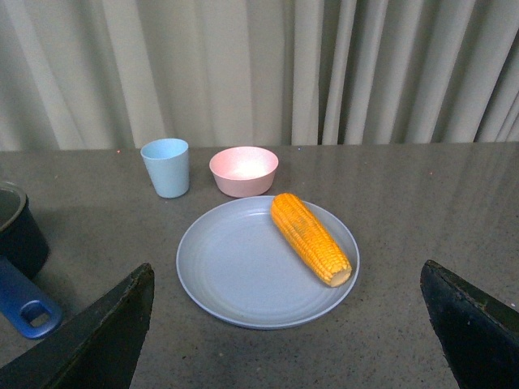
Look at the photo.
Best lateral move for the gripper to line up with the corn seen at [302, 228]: right.
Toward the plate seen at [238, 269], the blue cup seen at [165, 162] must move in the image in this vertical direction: down.
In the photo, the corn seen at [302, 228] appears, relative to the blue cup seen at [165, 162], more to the right.
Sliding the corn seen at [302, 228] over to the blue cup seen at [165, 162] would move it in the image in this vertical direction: up.
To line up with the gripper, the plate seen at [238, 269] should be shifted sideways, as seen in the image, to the right.
